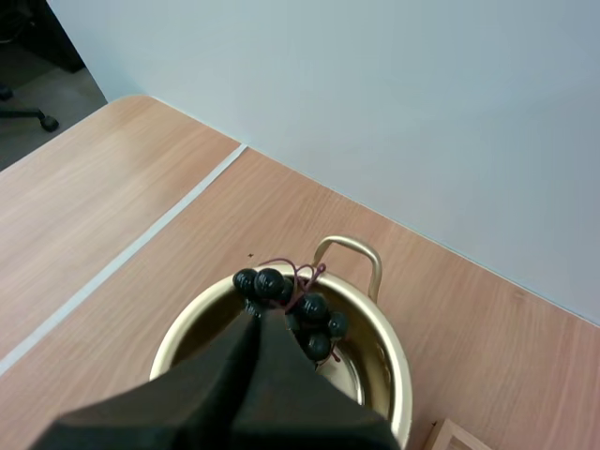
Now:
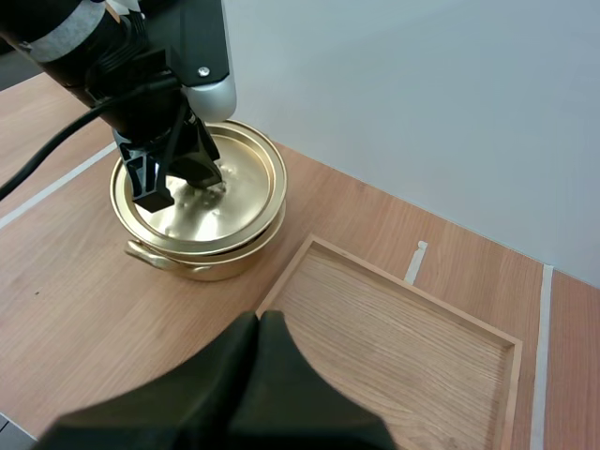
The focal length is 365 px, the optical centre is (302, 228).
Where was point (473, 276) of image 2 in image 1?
out of view
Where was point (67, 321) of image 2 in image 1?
out of view
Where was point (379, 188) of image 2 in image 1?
[550, 301]
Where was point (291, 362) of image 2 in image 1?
on the gripper
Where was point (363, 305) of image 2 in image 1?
out of view
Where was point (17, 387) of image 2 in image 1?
out of view
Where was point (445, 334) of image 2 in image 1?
out of view
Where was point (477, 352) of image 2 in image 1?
out of view
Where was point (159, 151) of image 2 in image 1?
out of view
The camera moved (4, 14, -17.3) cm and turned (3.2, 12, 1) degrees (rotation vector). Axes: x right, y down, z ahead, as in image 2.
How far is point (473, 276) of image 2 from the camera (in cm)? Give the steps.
In image 1: out of view, so can't triangulate
Estimated depth ≈ 45.7 cm
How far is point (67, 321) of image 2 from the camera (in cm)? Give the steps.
In image 1: out of view, so can't triangulate
Estimated depth ≈ 35.5 cm
